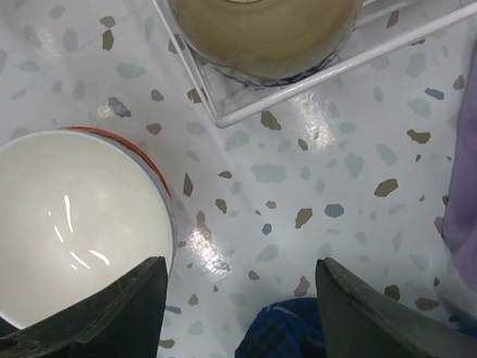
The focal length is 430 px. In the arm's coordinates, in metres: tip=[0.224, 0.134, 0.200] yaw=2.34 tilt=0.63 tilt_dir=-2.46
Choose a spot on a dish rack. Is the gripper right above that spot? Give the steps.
Dish rack: at (397, 17)
Spot straight below the gripper: (226, 175)
Gap right in the picture ≈ 0.127 m
Gap up in the picture ≈ 0.117 m
Picture right, in the arm's axes = (cos(yaw), sin(yaw)) = (cos(2.34), sin(2.34)) = (-0.696, 0.718)
Picture up, in the arm's axes = (-sin(yaw), cos(yaw)) = (-0.718, -0.696)
Move = gap right * picture right + gap up * picture up = 0.127 * (-0.696, 0.718) + 0.117 * (-0.718, -0.696) = (-0.172, 0.010) m
Target = tip + move = (0.224, 0.134) + (-0.172, 0.010) = (0.052, 0.144) m
Length of the move = sqrt((-0.172)^2 + 0.010^2) = 0.172 m
Lined up (within 0.02 m)? 0.172 >= 0.02, so no
